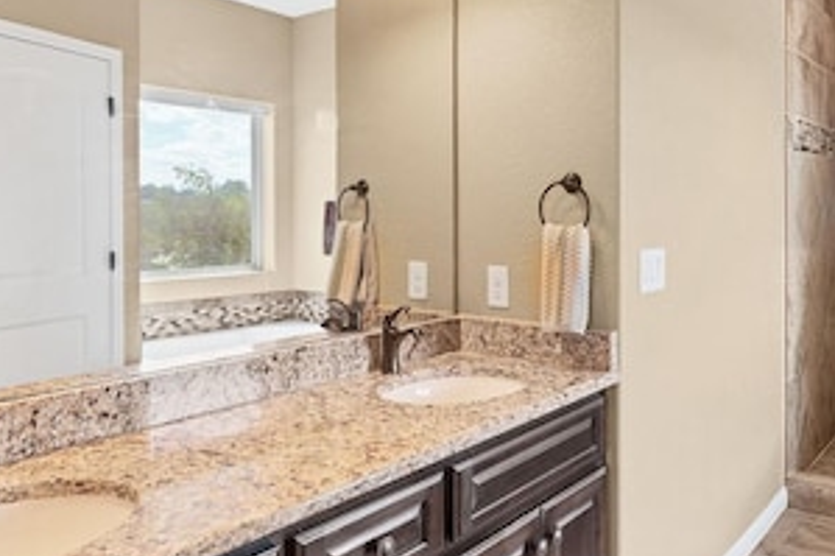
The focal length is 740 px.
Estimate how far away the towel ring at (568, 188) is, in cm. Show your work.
Opposite edges: (536, 202), (592, 202)
True size ≈ 15.6 cm
Size in the image = 592 − 536 = 56 px
Distance from the camera = focal length × true size / size in the image = 740 × 15.6 / 56 = 206.1 cm
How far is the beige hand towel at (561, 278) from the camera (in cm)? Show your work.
Opposite edges: (566, 224), (563, 331)
True size ≈ 29.1 cm
Size in the image = √((566 − 563)² + (331 − 224)²) = 107 px
Distance from the camera = focal length × true size / size in the image = 740 × 29.1 / 107 = 201.3 cm
